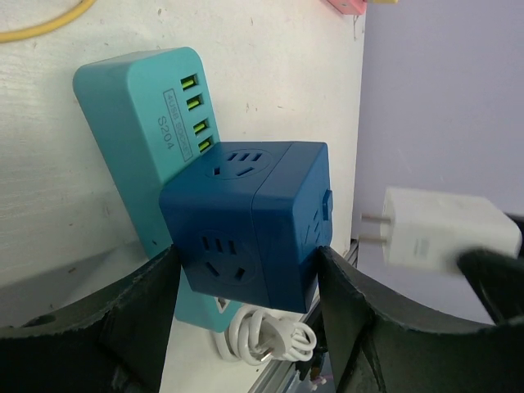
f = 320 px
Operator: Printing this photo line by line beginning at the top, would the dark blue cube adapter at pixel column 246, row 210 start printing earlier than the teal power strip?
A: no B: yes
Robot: A
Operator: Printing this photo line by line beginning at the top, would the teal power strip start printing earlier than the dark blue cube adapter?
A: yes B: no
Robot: A
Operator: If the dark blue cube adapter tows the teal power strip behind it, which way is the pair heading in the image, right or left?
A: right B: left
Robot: A
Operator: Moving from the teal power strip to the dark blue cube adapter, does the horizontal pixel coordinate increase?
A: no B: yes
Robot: B
